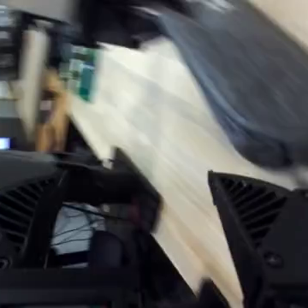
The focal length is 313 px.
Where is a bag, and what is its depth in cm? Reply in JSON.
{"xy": [259, 94], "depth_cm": 22.9}
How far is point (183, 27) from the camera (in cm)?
28.9
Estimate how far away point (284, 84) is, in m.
0.227
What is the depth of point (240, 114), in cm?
22.7
